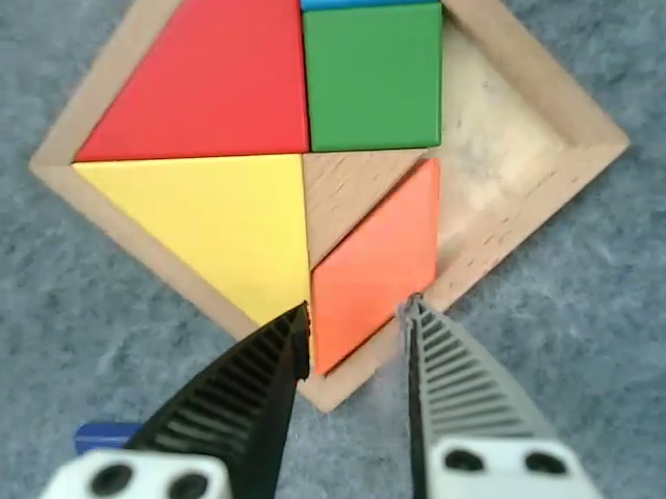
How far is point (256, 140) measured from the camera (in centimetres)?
13.1

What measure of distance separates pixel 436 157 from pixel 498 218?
26 mm

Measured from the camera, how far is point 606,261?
0.140 meters

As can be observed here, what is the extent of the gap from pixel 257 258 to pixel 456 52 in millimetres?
80

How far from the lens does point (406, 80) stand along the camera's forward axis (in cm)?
12.3

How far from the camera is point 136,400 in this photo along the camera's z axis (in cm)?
16.9

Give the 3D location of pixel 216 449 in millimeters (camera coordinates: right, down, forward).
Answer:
(-20, 34, 81)

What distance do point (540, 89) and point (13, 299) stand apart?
177mm

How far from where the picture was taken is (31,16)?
0.439 ft

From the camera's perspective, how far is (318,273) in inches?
5.57

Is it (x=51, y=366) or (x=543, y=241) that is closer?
(x=543, y=241)

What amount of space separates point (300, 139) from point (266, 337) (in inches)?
2.14

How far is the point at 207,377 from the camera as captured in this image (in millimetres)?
97

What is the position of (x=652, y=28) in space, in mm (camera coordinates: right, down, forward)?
(83, -57, 121)

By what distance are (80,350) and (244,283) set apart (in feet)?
0.224

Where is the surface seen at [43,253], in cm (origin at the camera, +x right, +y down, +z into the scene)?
(-9.5, 0.1, 15.5)

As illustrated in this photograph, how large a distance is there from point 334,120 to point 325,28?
2.3 cm

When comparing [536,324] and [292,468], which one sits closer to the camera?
[536,324]

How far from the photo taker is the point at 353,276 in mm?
141

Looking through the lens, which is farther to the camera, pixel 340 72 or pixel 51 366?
pixel 51 366

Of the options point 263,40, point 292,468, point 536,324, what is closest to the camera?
point 263,40

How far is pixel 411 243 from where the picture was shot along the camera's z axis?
13.6cm

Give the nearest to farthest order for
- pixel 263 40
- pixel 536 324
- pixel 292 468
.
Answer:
pixel 263 40 → pixel 536 324 → pixel 292 468
